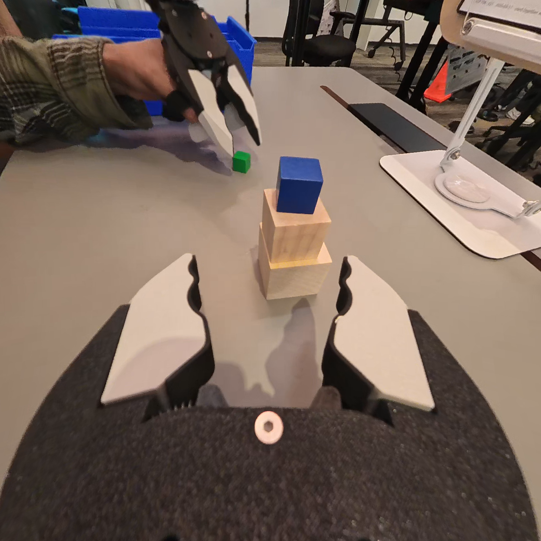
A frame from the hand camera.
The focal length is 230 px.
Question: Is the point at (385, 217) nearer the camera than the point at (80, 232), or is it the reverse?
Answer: the point at (80, 232)

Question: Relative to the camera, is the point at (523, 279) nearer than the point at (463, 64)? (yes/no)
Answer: yes

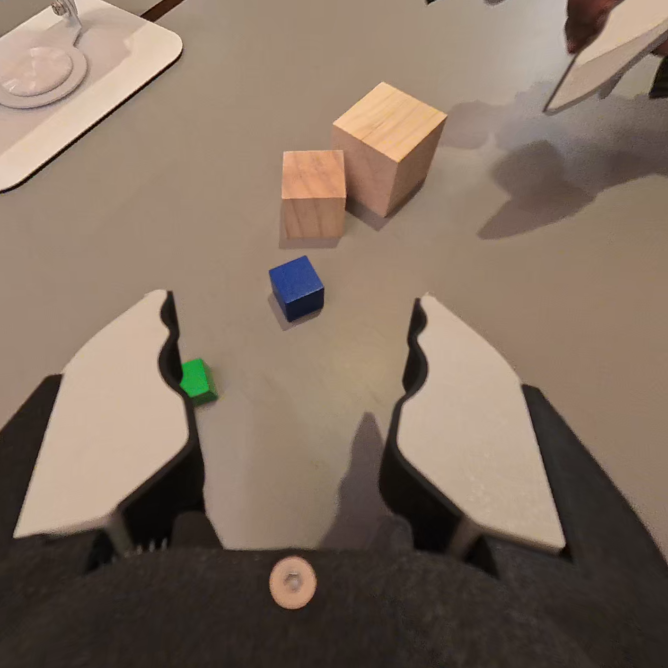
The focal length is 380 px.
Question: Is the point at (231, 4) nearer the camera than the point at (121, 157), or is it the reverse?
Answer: the point at (121, 157)

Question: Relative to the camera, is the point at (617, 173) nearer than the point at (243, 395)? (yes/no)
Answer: no

